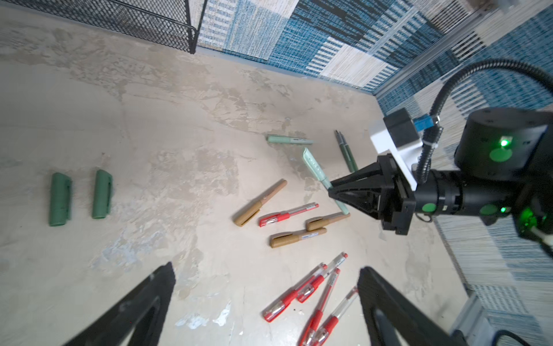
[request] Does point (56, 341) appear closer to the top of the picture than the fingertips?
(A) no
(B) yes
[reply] (A)
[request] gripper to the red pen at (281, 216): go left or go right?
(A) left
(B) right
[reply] (B)
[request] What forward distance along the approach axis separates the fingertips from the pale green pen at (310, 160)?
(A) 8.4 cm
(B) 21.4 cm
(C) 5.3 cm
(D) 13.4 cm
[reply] (B)
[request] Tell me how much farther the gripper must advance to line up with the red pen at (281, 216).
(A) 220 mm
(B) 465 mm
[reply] (A)
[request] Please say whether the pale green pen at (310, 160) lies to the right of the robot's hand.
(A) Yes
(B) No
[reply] (A)
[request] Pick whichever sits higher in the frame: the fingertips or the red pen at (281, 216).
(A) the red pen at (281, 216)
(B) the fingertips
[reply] (A)
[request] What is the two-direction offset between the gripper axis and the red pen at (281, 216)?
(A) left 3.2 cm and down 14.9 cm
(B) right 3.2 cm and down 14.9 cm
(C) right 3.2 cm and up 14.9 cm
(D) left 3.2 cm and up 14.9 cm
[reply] (B)
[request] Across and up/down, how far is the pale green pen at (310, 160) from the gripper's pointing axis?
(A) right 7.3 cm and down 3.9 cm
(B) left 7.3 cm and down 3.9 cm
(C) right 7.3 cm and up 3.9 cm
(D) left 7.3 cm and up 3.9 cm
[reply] (A)
